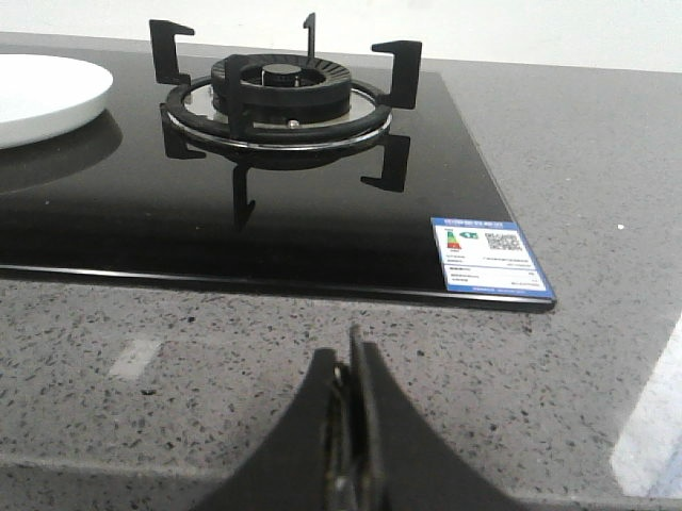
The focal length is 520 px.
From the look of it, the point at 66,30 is 66.3 centimetres from the camera.
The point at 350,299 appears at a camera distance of 23.0 centimetres.
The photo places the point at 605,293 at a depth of 24.7 centimetres.
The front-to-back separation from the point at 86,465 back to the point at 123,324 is 5.2 centimetres.
